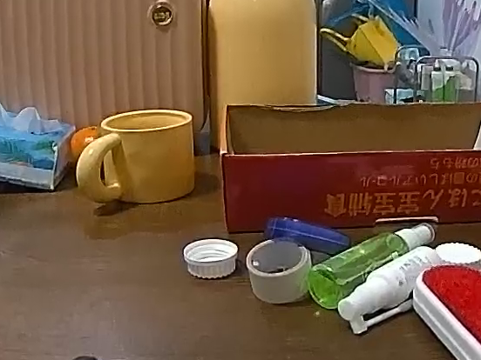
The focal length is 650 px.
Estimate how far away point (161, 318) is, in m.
0.427
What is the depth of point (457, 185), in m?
0.575
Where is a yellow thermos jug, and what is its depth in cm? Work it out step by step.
Position in the image: (264, 48)
Edges: (208, 23), (316, 35)
Size in pixels = √((316 − 208)² + (35 − 23)²) = 109 px
Real size ≈ 13.5 cm
Distance = focal length × real size / size in pixels = 650 × 13.5 / 109 = 80.5 cm
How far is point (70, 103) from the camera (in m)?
0.750
